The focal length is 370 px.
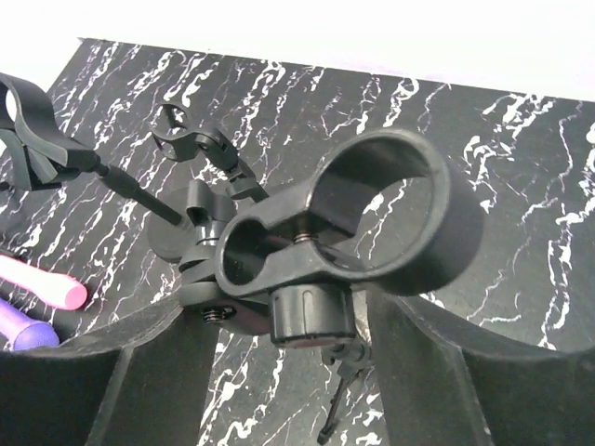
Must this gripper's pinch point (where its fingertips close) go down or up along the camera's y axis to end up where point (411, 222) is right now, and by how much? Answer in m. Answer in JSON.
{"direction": "up", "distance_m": 0.024}

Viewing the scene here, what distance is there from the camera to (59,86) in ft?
2.47

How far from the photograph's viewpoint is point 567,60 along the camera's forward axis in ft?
1.23

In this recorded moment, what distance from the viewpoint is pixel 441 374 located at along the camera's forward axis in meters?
0.07

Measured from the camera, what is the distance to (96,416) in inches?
2.22

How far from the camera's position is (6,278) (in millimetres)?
549

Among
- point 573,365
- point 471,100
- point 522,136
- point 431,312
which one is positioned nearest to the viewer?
point 573,365

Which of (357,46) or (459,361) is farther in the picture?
(357,46)

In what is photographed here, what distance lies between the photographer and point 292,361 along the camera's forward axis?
39.2 cm

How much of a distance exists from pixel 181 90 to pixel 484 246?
529 mm

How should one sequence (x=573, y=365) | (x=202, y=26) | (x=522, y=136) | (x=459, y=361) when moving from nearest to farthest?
(x=573, y=365) → (x=459, y=361) → (x=522, y=136) → (x=202, y=26)

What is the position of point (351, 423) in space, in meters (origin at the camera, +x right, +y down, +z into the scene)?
(0.052, 0.191, 0.351)

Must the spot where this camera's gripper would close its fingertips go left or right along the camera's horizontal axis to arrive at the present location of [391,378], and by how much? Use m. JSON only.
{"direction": "right", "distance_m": 0.028}

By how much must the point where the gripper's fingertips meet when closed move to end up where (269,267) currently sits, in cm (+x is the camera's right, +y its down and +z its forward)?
(-0.6, -0.9, -5.4)

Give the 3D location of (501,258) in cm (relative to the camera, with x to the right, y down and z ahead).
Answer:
(20.5, 3.2, 36.5)

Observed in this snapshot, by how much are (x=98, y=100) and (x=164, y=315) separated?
29.10 inches

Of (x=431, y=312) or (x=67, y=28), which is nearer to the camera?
(x=431, y=312)

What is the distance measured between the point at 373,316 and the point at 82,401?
90mm

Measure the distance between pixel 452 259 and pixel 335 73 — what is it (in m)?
0.51

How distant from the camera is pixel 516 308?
34.4 cm

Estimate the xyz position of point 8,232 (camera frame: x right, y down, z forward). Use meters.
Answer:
(-0.502, 0.010, 0.625)

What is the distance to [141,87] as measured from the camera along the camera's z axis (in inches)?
26.04

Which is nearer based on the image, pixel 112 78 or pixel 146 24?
pixel 146 24

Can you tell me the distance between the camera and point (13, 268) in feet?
1.78

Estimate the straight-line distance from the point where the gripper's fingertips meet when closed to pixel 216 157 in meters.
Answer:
0.19

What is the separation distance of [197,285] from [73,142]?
264mm

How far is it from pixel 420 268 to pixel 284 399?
0.35 meters
